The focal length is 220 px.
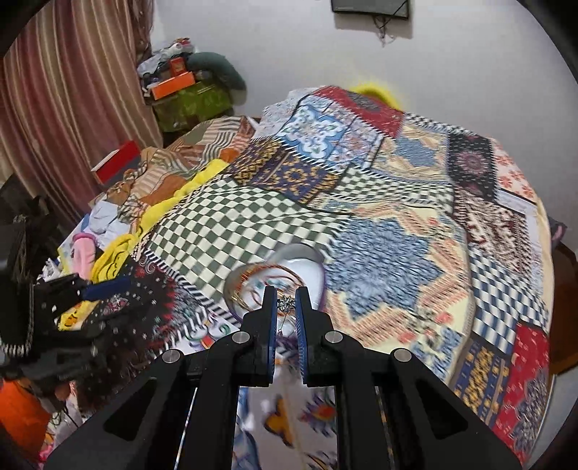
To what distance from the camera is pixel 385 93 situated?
3.090ft

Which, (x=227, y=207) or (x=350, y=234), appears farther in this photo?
(x=227, y=207)

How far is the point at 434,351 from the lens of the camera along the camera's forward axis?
0.135 metres

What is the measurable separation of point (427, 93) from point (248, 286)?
1284 millimetres

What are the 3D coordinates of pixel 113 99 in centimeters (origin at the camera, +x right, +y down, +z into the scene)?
(-123.8, -102.5, 103.9)

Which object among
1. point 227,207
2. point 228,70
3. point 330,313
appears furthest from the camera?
point 228,70

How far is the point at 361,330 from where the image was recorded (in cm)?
17.7

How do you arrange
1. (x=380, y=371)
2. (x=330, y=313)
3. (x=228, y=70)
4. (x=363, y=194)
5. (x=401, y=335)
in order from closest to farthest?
1. (x=380, y=371)
2. (x=401, y=335)
3. (x=330, y=313)
4. (x=363, y=194)
5. (x=228, y=70)

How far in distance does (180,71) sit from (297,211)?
1.364m

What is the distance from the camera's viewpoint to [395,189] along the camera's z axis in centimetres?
33.9

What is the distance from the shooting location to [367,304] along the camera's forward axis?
0.197 meters

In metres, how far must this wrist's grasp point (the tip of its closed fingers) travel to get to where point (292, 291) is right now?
0.074

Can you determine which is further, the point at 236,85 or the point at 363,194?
the point at 236,85

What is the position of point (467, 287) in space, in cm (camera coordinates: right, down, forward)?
(19.0, 4.9, 16.5)

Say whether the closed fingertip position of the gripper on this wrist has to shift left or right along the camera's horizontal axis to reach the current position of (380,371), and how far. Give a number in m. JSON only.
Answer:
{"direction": "right", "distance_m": 0.032}

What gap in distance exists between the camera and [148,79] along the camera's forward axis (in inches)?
43.15

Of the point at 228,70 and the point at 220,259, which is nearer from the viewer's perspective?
the point at 220,259

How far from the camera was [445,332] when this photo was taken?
0.140 meters

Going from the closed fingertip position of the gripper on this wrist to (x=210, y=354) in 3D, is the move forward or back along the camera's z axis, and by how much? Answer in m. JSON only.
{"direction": "back", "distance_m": 0.062}

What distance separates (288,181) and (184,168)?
0.623 metres

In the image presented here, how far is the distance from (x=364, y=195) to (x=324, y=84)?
44.51 inches

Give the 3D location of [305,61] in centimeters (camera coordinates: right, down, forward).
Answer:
(14.3, -105.3, 100.8)

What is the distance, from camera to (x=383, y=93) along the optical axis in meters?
0.951

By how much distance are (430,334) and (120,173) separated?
1.209 metres

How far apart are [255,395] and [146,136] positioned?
72.70 inches

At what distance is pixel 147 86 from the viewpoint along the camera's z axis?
1.117 m

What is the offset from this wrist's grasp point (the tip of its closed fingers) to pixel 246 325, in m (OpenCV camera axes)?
(-0.015, -0.001, -0.044)
